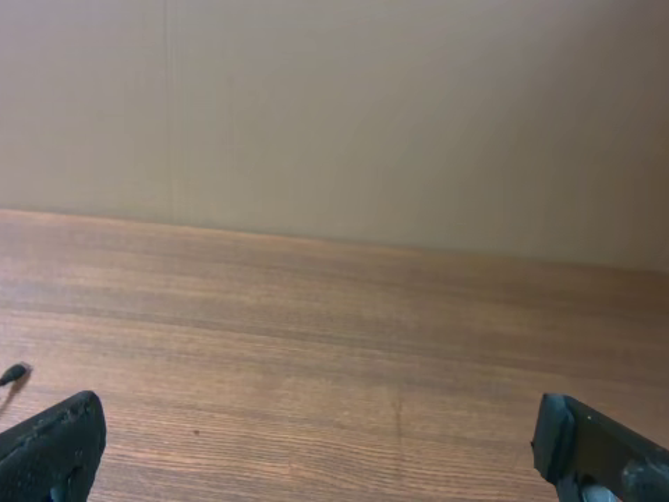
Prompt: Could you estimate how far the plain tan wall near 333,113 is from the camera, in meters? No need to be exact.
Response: 0.57 m

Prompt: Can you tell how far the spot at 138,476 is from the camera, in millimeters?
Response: 282 mm

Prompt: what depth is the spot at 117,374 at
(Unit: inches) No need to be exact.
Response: 14 in

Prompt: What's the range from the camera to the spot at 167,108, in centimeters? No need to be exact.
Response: 57 cm

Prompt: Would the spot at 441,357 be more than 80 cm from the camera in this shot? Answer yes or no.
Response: no

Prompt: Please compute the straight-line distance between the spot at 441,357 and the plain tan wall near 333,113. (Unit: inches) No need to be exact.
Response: 13 in

